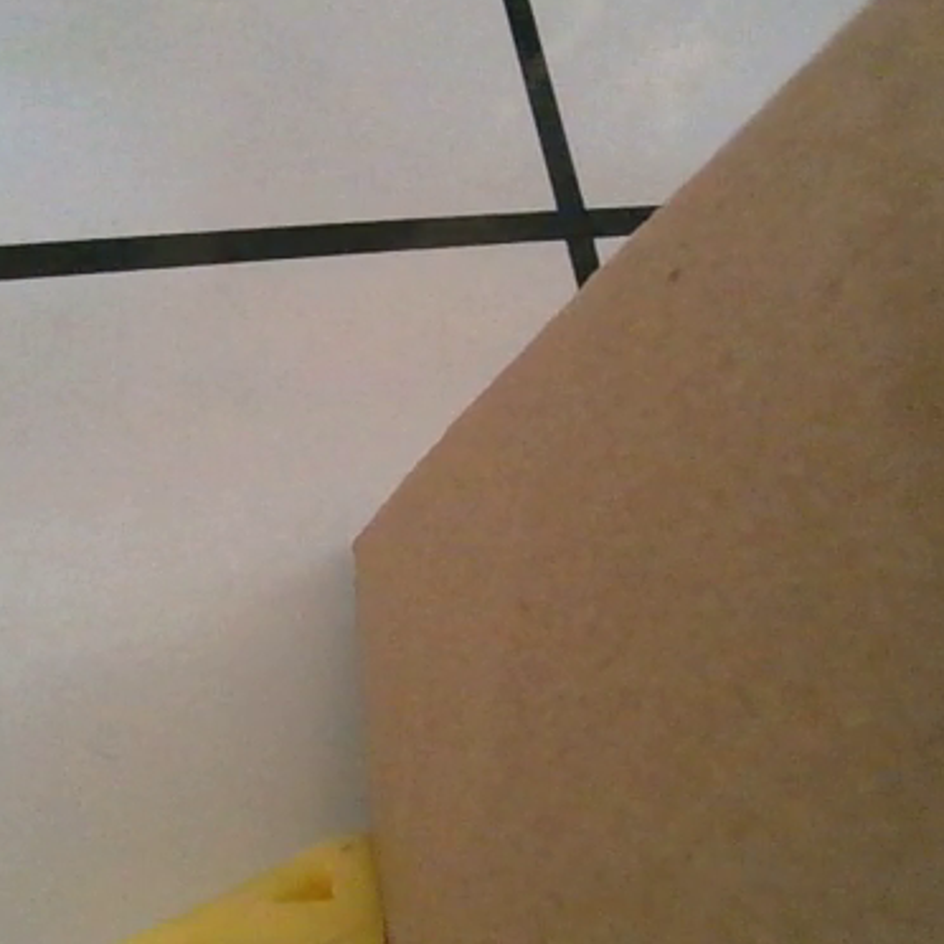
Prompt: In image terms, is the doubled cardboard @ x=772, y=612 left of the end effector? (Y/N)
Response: N

